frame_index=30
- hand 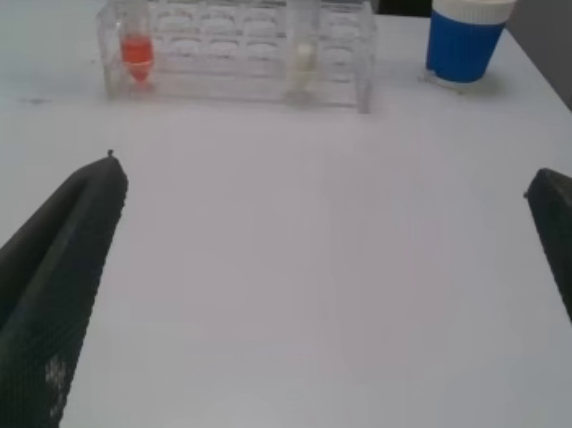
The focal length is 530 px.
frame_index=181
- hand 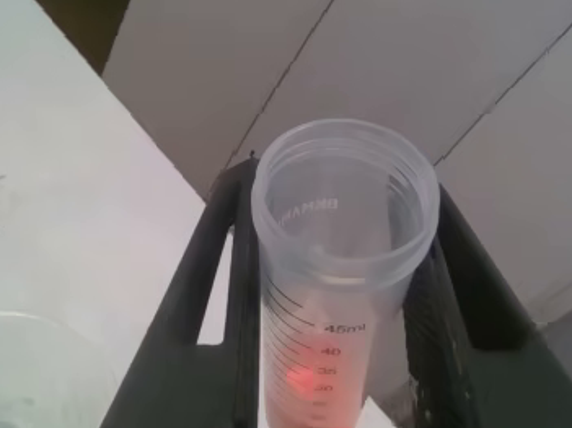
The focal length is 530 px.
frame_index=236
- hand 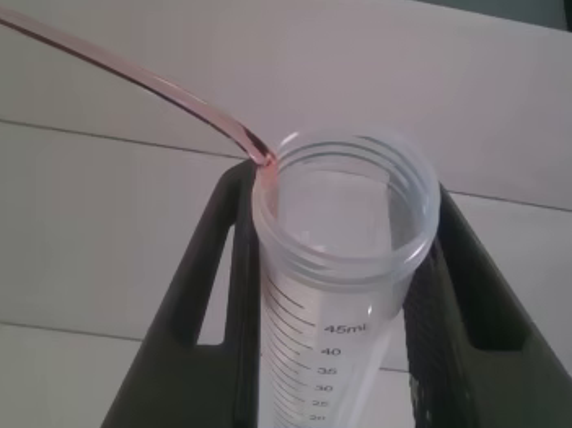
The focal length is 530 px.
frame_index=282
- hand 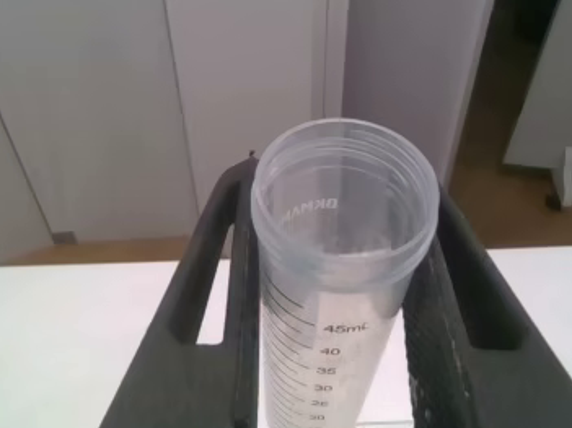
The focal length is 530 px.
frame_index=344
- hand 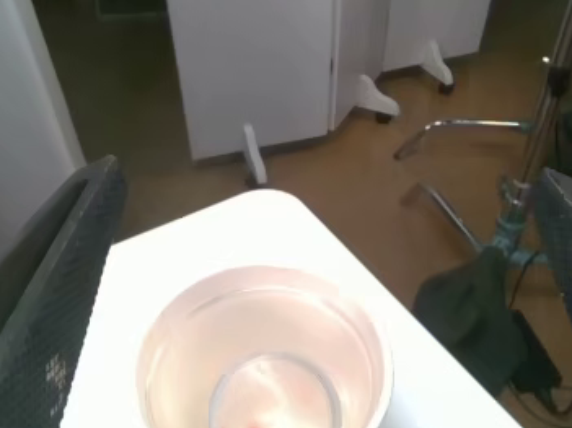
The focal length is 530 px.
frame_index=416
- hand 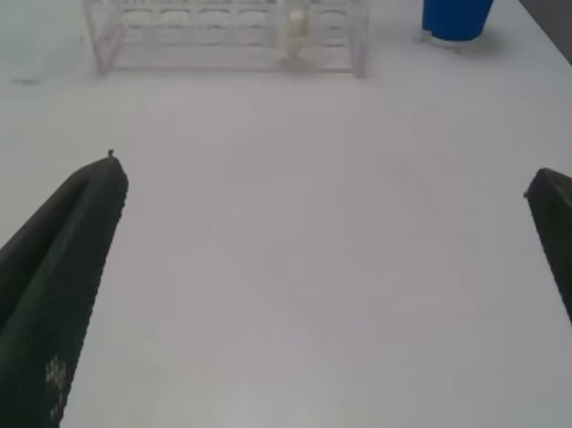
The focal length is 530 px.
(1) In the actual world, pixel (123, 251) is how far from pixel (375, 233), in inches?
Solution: 6.2 inches
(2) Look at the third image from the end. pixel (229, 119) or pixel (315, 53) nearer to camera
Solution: pixel (315, 53)
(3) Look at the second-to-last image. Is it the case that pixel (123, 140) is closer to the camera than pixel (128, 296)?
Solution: nope
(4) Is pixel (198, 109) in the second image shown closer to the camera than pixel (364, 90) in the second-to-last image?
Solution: yep
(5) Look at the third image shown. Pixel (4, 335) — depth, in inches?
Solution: 36.1 inches
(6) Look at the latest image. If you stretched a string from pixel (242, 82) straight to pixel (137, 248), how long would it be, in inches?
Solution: 7.9 inches
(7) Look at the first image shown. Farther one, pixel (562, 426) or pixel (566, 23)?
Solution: pixel (566, 23)
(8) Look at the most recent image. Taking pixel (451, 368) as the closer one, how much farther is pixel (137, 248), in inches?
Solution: 2.2 inches
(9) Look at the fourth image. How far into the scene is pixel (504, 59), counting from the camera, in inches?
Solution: 80.1 inches
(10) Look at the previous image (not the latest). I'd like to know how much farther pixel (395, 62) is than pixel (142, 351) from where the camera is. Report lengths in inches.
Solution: 63.6 inches
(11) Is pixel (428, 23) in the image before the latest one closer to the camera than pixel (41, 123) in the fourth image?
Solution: nope
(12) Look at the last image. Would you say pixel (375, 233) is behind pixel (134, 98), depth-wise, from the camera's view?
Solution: nope
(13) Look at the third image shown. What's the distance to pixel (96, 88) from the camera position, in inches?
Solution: 42.6 inches
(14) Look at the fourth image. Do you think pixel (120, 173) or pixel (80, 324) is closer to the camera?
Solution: pixel (80, 324)
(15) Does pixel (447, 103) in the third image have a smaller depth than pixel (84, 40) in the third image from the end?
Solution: nope
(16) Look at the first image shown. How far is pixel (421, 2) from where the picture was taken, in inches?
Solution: 105.6 inches
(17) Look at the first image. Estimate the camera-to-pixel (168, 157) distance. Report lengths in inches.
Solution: 16.3 inches
